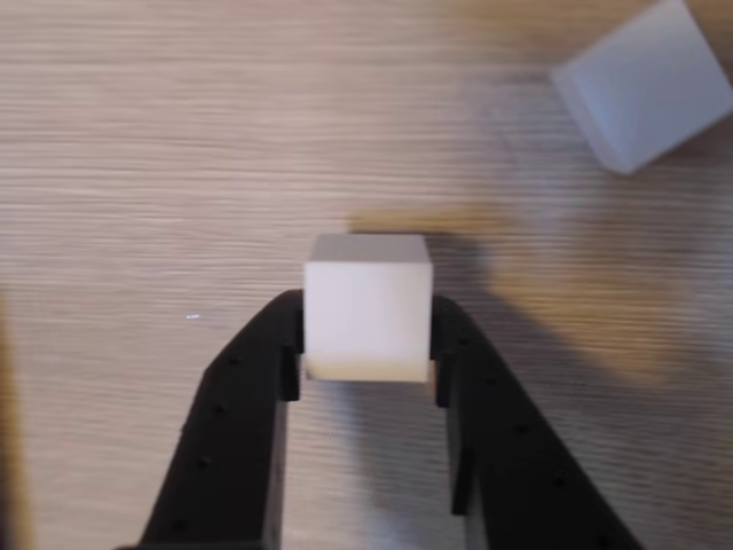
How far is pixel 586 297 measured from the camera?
0.13 m

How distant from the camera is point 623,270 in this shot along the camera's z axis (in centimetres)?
13.2

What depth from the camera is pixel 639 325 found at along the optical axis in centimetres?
13.4

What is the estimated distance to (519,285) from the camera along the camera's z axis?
5.35 inches

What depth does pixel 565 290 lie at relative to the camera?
0.14 m

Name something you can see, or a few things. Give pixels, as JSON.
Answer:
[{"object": "small plain white cube", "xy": [368, 304]}]

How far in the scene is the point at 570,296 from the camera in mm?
135

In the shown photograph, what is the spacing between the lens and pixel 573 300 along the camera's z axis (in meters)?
0.14
